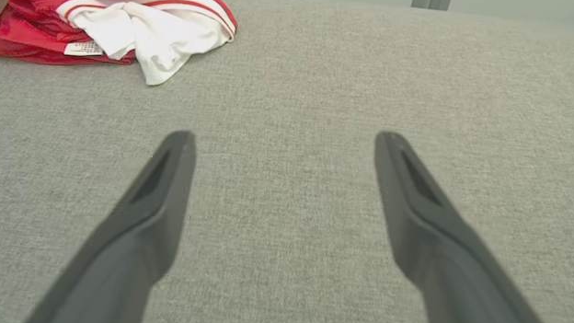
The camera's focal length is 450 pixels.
| front-most of the spot at (542, 80), the spot at (73, 314) | The spot at (73, 314) |
| camera proximity the spot at (271, 239) vs the spot at (133, 252) | The spot at (133, 252) |
| the spot at (133, 252) to the spot at (73, 314) dist | 0.6 inches |
| the spot at (313, 217) camera distance | 9.2 inches |
| farther from lens, the spot at (315, 188) or the spot at (58, 50) | The spot at (58, 50) |
| the spot at (313, 217) / the spot at (315, 188) distance | 0.8 inches |
